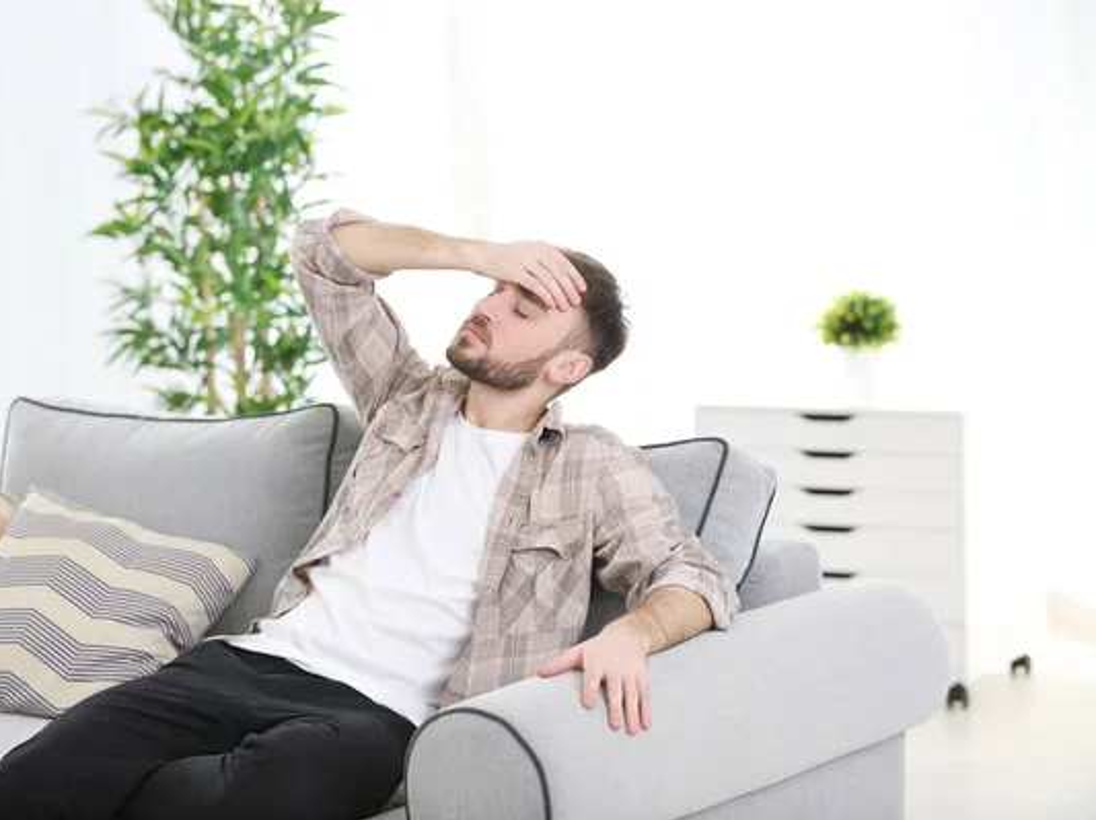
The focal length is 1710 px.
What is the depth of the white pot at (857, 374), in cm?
437.9
